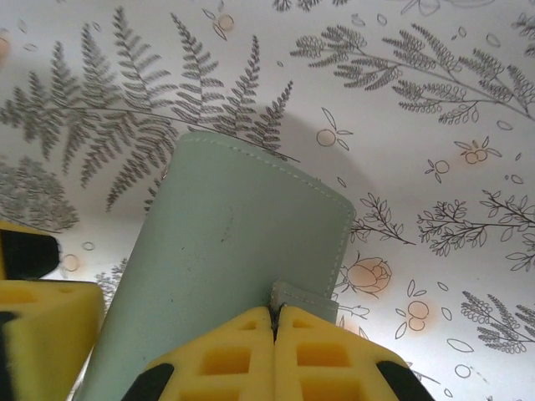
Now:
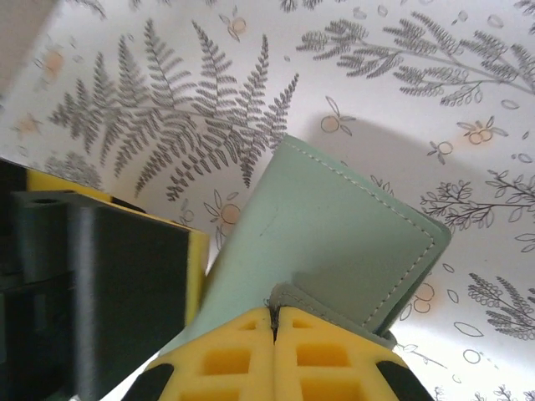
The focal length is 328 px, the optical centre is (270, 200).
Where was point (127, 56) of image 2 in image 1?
[93, 48]
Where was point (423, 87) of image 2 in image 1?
[422, 103]
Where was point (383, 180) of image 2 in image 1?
[380, 197]
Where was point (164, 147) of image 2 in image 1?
[140, 155]
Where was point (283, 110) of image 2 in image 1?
[276, 120]
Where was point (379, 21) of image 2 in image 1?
[378, 30]
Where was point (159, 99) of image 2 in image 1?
[133, 101]
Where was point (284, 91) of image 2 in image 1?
[277, 99]
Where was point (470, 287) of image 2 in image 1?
[462, 305]
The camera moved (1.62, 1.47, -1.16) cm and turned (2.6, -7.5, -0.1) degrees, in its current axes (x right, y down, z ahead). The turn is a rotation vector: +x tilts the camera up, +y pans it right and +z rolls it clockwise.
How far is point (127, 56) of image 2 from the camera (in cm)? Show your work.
In image 1: (93, 48)
Lens distortion: small
Corrected for the turn = (93, 48) rotated by (-2.6, 7.5, 0.1) degrees = (148, 74)
Disparity in x = 148 - 127 = 21 px
Pixels from centre = 148 - 270 = -122 px
Depth = (focal length * move right - pixels from centre * move ahead) / disparity = (328 * 1.62 - (-122) * (-1.16)) / 21 = (531.36 - 141.52) / 21 = 389.84 / 21 = 18.6 cm
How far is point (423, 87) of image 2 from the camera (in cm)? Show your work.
In image 1: (422, 103)
Lens distortion: small
Corrected for the turn = (422, 103) rotated by (-2.6, 7.5, 0.1) degrees = (476, 113)
Disparity in x = 476 - 423 = 53 px
Pixels from centre = 476 - 270 = 206 px
Depth = (focal length * move right - pixels from centre * move ahead) / disparity = (328 * 1.62 - 206 * (-1.16)) / 53 = (531.36 - (-238.96)) / 53 = 770.32 / 53 = 14.5 cm
